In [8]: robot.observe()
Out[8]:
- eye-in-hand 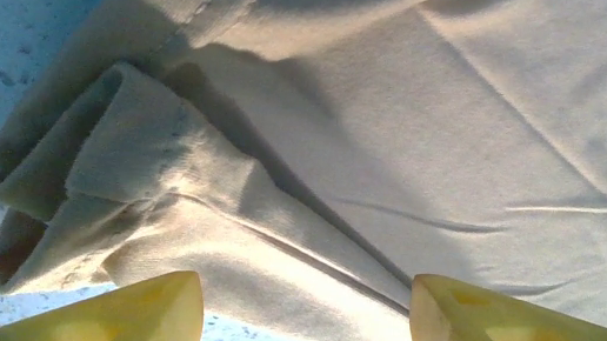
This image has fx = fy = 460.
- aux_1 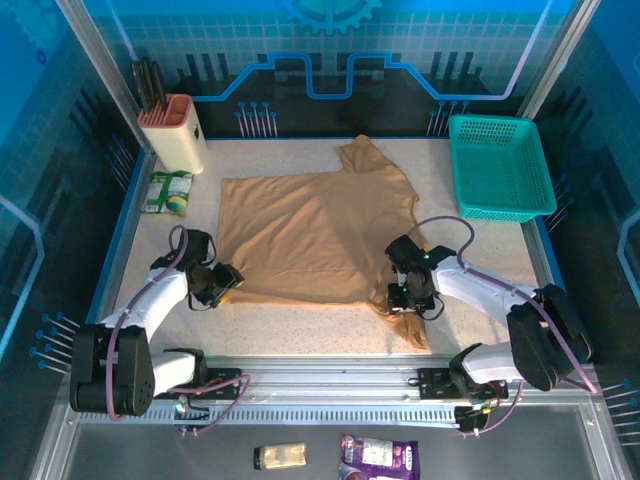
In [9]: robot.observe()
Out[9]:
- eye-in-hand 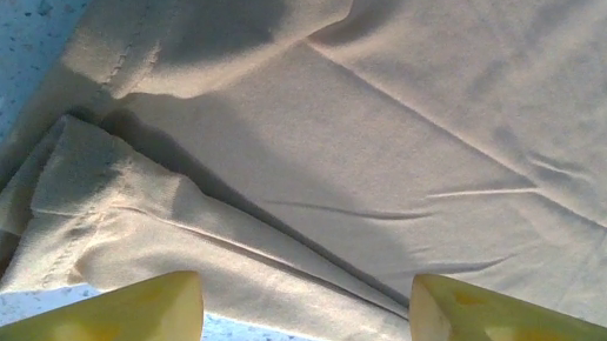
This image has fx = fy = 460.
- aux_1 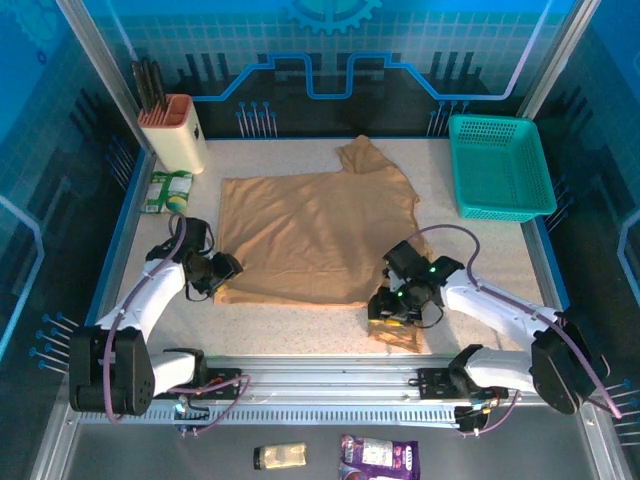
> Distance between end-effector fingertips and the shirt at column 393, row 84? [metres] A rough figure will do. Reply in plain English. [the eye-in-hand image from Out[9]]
0.08 meters in a straight line.
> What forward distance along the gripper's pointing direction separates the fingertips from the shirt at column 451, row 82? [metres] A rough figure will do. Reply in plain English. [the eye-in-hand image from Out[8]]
0.05 meters from the fingertips.
